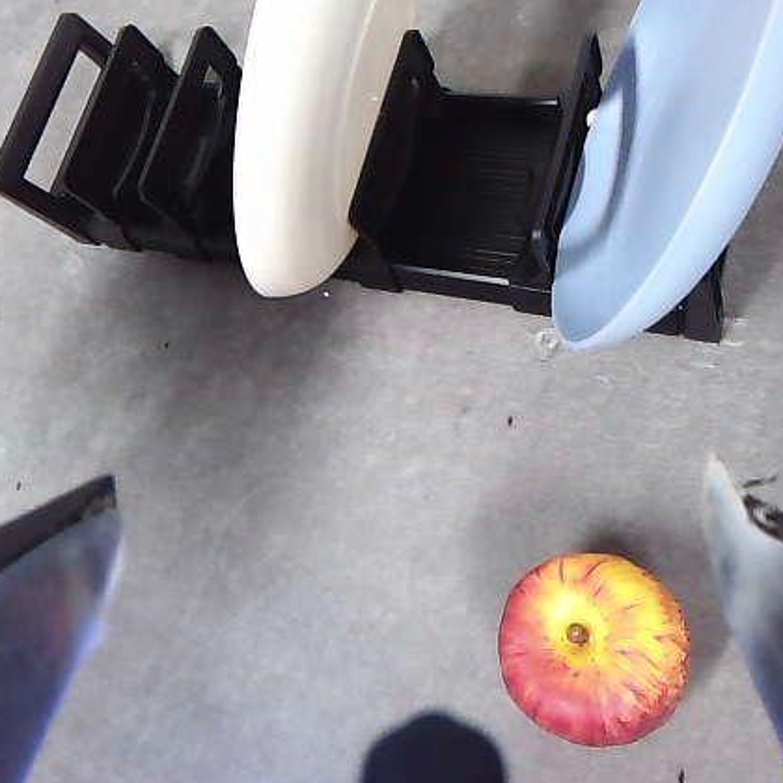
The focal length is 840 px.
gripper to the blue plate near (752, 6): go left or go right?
Right!
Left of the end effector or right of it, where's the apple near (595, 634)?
The apple near (595, 634)? right.
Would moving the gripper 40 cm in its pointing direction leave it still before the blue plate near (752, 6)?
no
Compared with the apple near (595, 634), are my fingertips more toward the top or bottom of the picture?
The fingertips are nearer the top of the picture than the apple near (595, 634).
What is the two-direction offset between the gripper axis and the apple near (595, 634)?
Move the gripper 64 mm right and 141 mm down.
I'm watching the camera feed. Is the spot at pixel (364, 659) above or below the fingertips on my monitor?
The spot at pixel (364, 659) appears below the fingertips in the image.
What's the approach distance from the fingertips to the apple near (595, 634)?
Approx. 134 mm.
